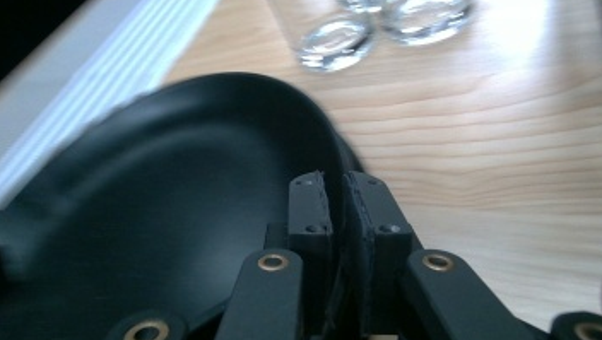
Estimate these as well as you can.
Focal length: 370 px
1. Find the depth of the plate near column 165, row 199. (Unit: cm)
19.9
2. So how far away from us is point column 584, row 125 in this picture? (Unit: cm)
16.0
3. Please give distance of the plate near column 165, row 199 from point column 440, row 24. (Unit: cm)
18.8
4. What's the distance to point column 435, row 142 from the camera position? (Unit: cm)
18.4
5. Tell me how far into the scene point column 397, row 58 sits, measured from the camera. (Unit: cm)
23.5
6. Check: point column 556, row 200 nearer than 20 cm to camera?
yes
